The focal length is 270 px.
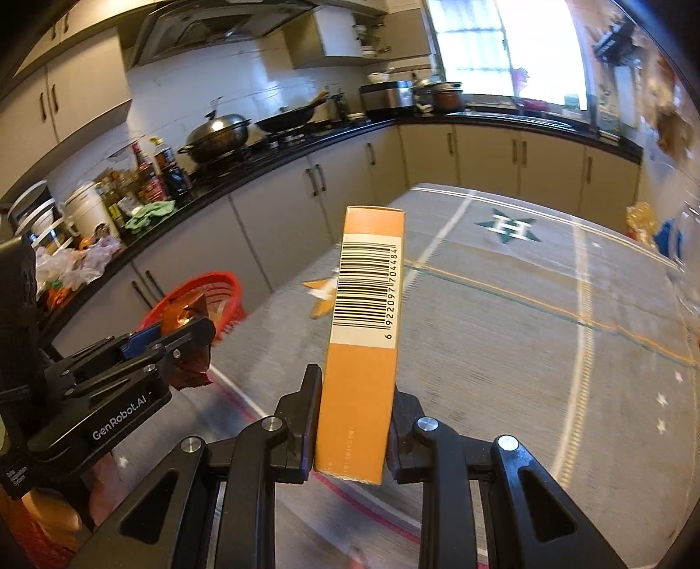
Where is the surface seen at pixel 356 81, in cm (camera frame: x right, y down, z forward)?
(9.5, -175.0, 159.4)

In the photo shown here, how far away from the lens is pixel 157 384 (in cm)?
9.7

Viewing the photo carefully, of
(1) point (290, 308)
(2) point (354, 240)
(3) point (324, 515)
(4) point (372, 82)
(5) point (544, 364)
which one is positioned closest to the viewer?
(2) point (354, 240)

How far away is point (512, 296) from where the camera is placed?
0.807 ft

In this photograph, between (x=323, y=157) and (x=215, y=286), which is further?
(x=323, y=157)

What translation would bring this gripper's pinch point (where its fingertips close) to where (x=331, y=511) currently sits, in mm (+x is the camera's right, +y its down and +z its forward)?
(-10, 106, 12)

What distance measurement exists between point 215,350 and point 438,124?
1534 millimetres

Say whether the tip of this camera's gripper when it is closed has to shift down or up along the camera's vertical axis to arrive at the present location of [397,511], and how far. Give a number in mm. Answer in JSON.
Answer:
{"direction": "down", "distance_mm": 101}

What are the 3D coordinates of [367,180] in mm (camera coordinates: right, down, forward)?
(120, -640, 1301)

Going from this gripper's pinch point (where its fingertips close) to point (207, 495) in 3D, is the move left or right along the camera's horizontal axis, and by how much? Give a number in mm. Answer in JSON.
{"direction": "left", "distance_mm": 40}

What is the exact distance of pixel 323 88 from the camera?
1437 millimetres

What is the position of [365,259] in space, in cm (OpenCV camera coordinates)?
(0.7, -1.5, 9.5)

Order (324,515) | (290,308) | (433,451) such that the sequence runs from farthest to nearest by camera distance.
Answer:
(290,308), (324,515), (433,451)

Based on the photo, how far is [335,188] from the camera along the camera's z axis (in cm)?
115.6

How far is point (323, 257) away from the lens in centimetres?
36.5

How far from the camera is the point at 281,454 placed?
0.07 metres

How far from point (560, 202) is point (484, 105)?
35.55 inches

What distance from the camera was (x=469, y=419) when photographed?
6.73 inches

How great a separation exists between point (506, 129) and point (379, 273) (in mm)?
1462

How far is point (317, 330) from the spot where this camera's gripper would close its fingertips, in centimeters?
14.2

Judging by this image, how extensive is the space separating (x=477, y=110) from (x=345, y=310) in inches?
79.29

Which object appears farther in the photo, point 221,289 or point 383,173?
point 383,173

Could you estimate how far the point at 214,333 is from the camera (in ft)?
0.55

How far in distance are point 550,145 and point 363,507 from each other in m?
1.51

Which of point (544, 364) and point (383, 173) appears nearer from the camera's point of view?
point (544, 364)

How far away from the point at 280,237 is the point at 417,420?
1022mm

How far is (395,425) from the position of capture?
8.1 centimetres
